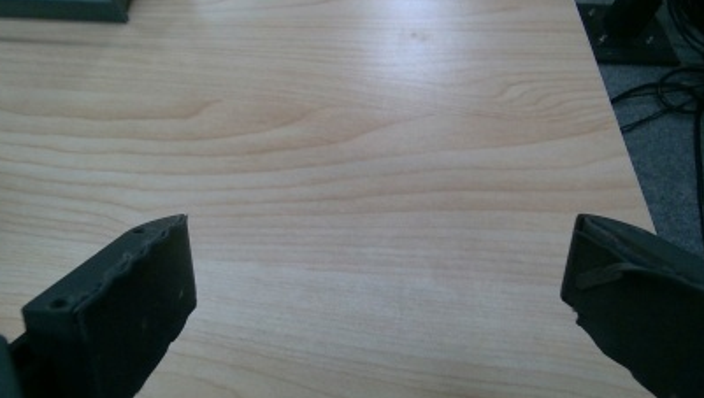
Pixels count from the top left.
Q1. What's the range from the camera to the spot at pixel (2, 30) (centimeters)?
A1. 22.7 cm.

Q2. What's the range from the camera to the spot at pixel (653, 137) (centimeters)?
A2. 108.7 cm.

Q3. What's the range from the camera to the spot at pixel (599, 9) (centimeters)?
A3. 134.7 cm.

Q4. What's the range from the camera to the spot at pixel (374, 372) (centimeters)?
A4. 12.8 cm.

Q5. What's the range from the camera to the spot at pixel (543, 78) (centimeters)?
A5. 20.3 cm.

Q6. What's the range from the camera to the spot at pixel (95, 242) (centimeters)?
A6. 15.3 cm.

